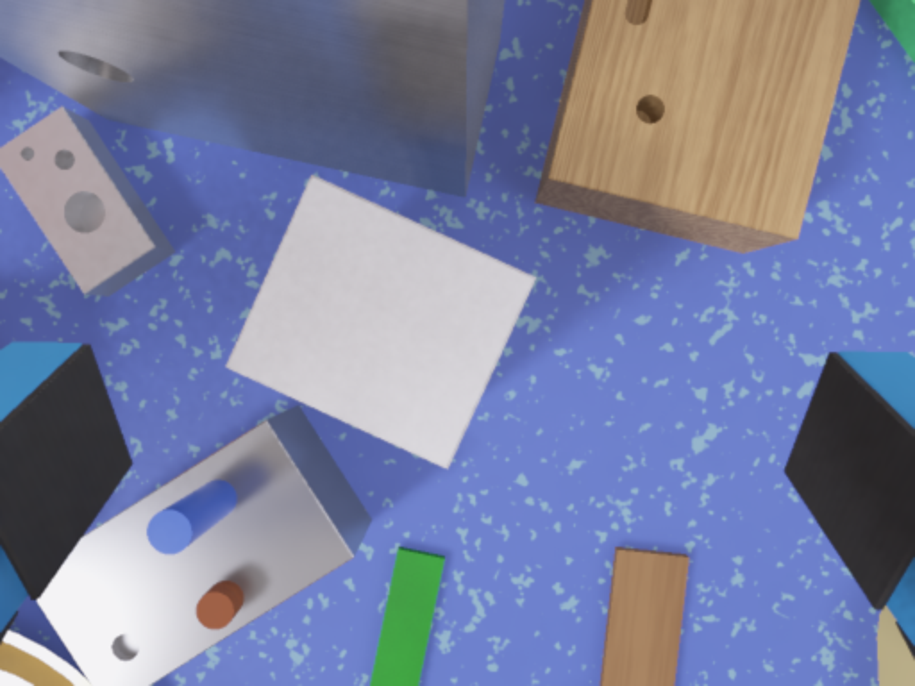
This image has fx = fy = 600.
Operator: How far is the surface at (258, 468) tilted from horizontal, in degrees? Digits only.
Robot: 0
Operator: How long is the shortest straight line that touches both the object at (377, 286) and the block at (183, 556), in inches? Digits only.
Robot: 0.9
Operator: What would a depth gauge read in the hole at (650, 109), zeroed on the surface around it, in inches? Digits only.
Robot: 0.6
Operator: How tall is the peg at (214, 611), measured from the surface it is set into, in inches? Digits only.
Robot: 0.4
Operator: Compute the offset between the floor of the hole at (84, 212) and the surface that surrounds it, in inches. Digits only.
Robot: 0.4
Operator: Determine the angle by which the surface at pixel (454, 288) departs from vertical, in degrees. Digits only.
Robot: 90
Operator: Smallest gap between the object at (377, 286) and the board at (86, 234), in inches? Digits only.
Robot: 2.9
